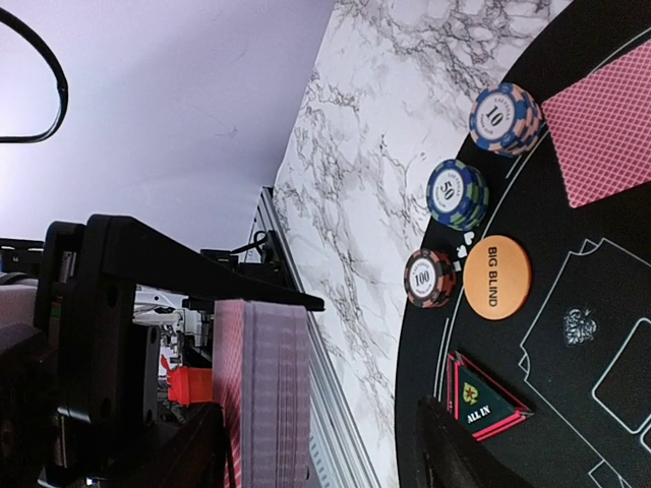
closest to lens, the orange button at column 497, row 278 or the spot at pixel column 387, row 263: the orange button at column 497, row 278
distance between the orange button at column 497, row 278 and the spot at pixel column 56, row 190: 73 cm
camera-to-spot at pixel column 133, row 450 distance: 11 cm
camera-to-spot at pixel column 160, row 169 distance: 59 cm
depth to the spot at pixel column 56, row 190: 55 cm
